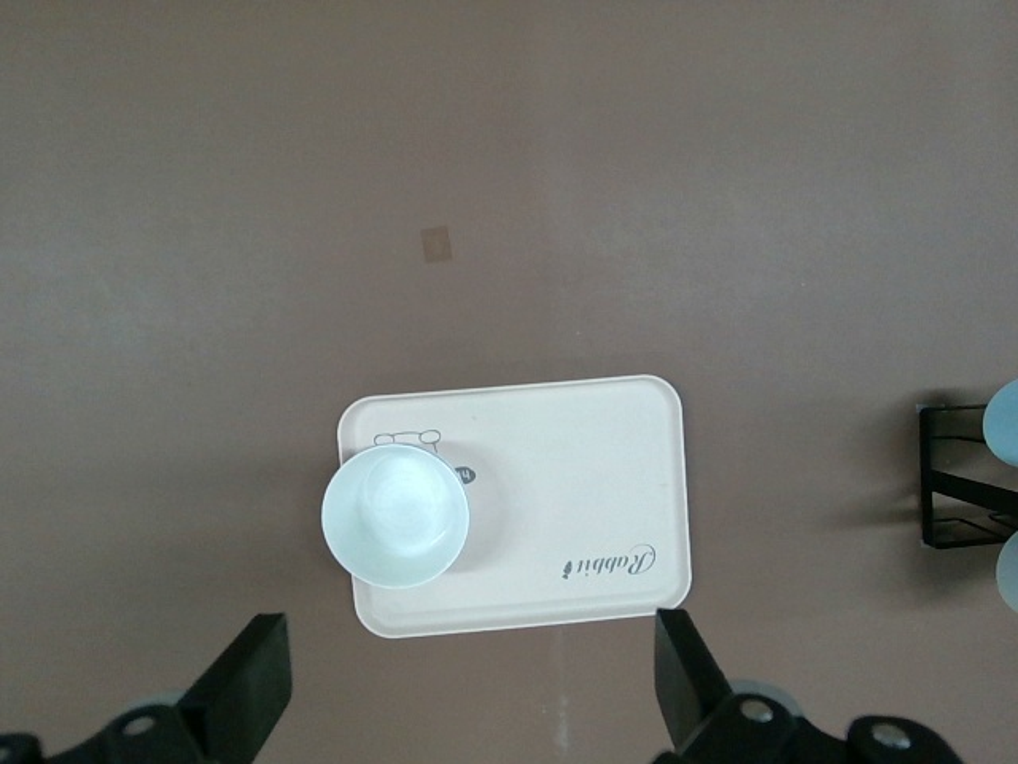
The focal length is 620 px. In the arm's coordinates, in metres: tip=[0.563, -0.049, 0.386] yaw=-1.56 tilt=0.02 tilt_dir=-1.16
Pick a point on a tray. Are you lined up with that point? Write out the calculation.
Tray: at (570, 468)
Spot straight below the gripper: (496, 423)
Error right in the picture ≈ 0.066 m
Error up in the picture ≈ -0.043 m
Picture right, in the arm's axes = (cos(yaw), sin(yaw)) = (cos(-1.56), sin(-1.56)) = (0.011, -1.000)
Picture up, in the arm's axes = (-sin(yaw), cos(yaw)) = (1.000, 0.011)
Move = error right × picture right + error up × picture up = 0.066 × (0.011, -1.000) + (-0.043) × (1.000, 0.011) = (-0.042, -0.066) m
Target = tip + move = (0.563, -0.049) + (-0.042, -0.066) = (0.521, -0.115) m
Distance to move = √((-0.042)² + (-0.066)²) = 0.078 m
Lined up (within 0.02 m)? 0.078 ≥ 0.02, so no
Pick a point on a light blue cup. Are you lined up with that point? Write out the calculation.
Light blue cup: at (393, 505)
Spot straight below the gripper: (496, 423)
Error right in the picture ≈ -0.092 m
Error up in the picture ≈ -0.068 m
Picture right, in the arm's axes = (cos(yaw), sin(yaw)) = (cos(-1.56), sin(-1.56)) = (0.011, -1.000)
Picture up, in the arm's axes = (-sin(yaw), cos(yaw)) = (1.000, 0.011)
Move = error right × picture right + error up × picture up = -0.092 × (0.011, -1.000) + (-0.068) × (1.000, 0.011) = (-0.069, 0.091) m
Target = tip + move = (0.563, -0.049) + (-0.069, 0.091) = (0.494, 0.042) m
Distance to move = √((-0.069)² + 0.091²) = 0.114 m
Lined up (within 0.02 m)? 0.114 ≥ 0.02, so no
